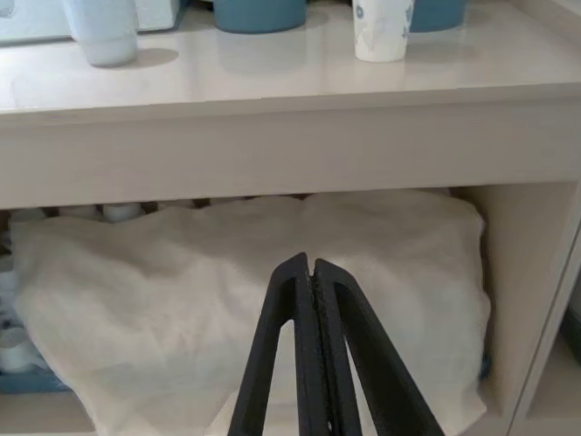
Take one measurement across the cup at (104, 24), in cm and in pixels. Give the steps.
Physical size ≈ 7.0 cm
Edges: (72, 32), (137, 17)
Apparent size = √((137 - 72)² + (32 - 17)²) = 67 px
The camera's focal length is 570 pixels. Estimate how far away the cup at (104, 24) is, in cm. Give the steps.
Distance from the camera = focal length · physical size / apparent size = 570 · 7.0 / 67 = 59.6 cm
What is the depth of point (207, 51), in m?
0.651
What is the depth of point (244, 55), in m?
0.631
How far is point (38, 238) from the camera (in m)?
0.883
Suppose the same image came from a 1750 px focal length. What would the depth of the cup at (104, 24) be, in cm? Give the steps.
Distance from the camera = focal length · physical size / apparent size = 1750 · 7.0 / 67 = 182.8 cm
